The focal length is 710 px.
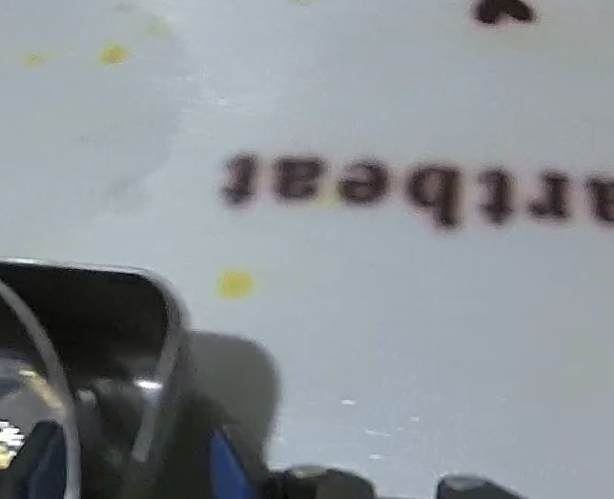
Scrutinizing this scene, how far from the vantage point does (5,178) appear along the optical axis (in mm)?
305

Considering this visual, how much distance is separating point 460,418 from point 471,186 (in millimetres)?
87

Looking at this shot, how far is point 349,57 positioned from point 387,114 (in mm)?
37

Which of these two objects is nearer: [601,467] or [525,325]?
[601,467]

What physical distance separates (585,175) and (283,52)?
14.2 centimetres

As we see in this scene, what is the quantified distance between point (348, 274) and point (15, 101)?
7.80 inches

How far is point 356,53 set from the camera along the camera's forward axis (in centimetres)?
30.2

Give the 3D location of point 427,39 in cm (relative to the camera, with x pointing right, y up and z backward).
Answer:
(5.6, 9.1, -29.9)

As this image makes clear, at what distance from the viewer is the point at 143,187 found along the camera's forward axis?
0.939ft

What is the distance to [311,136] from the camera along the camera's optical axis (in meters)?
0.28

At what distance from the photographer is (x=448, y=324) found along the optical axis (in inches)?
9.23

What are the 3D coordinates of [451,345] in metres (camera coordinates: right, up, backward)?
(0.049, -0.031, -0.231)

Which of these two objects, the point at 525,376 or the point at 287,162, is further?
the point at 287,162

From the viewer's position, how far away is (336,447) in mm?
220

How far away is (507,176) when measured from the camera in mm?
259

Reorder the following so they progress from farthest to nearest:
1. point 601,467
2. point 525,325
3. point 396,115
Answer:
1. point 396,115
2. point 525,325
3. point 601,467

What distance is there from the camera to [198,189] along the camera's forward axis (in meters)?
0.28

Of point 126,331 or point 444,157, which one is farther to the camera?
point 444,157

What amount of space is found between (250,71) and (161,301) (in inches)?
6.22

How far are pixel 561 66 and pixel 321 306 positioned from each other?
146 millimetres

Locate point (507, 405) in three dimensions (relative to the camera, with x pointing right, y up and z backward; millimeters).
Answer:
(66, -48, -217)

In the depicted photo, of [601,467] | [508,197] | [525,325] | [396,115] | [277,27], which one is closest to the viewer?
[601,467]

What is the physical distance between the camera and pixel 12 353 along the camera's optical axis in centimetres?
19.6
